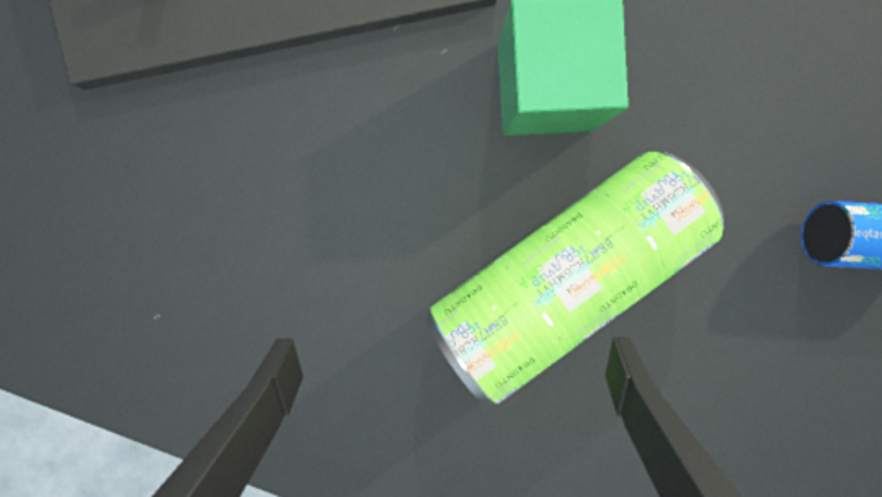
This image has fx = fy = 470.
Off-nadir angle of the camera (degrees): 2
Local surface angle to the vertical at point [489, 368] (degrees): 79
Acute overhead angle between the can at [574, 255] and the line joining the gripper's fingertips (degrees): 35
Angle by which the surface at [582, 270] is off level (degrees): 11
